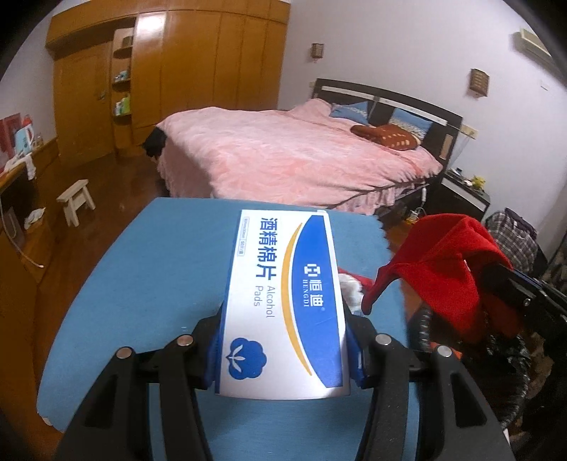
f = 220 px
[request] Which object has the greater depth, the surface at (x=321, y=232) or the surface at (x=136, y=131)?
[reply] The surface at (x=136, y=131).
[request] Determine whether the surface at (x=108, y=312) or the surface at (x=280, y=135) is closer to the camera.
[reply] The surface at (x=108, y=312).
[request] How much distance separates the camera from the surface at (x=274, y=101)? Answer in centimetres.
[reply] 305 cm.
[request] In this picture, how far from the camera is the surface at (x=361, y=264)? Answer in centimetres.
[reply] 40 cm.
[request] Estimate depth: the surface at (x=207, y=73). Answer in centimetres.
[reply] 215 cm.
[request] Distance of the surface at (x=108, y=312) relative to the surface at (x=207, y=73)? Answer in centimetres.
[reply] 314 cm.
